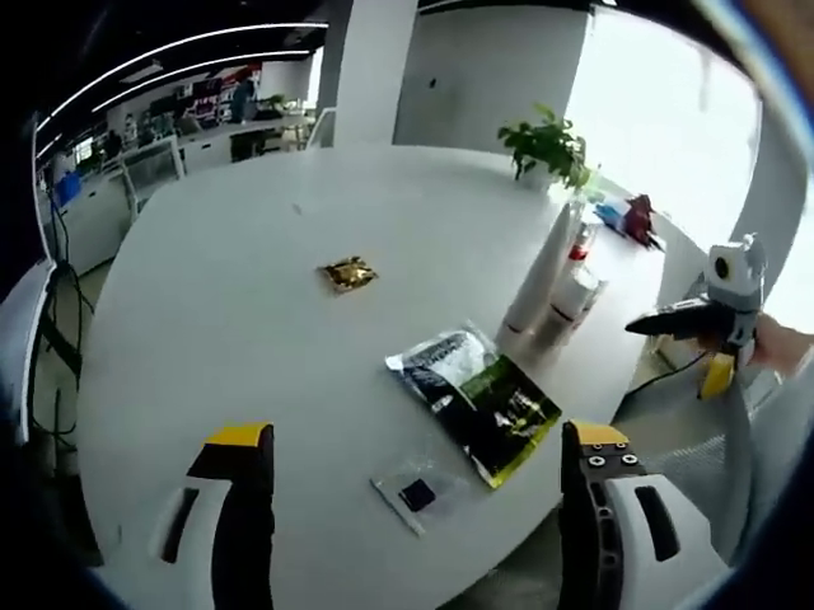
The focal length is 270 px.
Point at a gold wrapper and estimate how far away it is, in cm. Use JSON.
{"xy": [346, 272], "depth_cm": 35.3}
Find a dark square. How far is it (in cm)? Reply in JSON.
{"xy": [417, 489], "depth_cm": 17.7}
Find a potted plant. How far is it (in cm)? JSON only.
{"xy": [544, 142], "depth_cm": 76.1}
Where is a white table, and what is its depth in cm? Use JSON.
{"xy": [216, 292], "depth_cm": 29.0}
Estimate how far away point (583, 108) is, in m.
1.556
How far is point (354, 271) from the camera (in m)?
0.358
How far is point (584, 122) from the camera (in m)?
1.623
